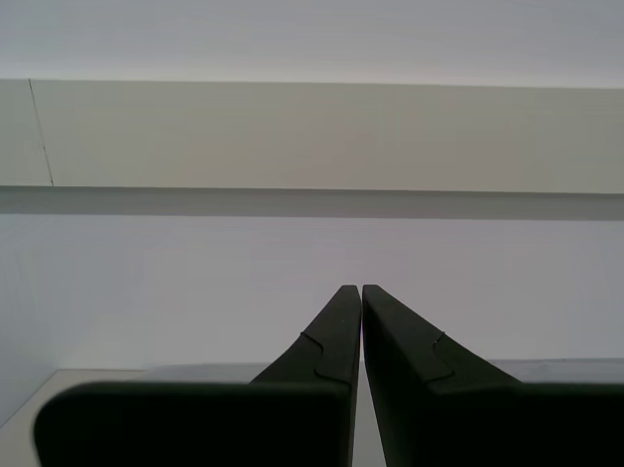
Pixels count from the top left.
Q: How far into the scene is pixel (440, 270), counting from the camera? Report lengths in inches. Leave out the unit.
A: 21.5
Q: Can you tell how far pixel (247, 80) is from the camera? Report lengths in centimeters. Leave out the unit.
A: 45.7
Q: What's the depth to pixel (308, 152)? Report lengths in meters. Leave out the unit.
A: 0.441
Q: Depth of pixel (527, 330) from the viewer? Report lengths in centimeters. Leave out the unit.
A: 57.8
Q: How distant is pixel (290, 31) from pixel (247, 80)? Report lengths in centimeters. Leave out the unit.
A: 7.3
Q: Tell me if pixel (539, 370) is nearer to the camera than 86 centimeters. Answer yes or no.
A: Yes.
